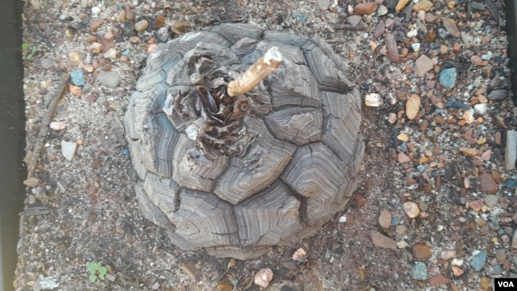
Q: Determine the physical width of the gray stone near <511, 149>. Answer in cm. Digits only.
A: 1.0
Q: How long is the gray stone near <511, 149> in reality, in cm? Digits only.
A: 3.4
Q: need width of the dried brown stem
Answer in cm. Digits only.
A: 0.9
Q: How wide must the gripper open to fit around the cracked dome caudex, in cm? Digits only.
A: 17.0
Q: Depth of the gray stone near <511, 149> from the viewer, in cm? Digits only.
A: 58.8
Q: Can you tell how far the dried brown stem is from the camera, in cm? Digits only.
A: 37.2
